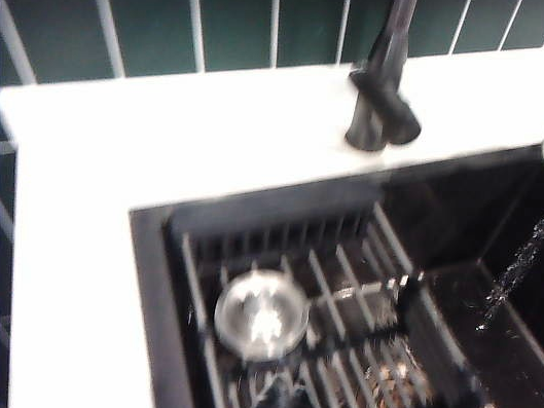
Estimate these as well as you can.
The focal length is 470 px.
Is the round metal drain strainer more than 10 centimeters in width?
no

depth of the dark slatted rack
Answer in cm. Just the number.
45.6

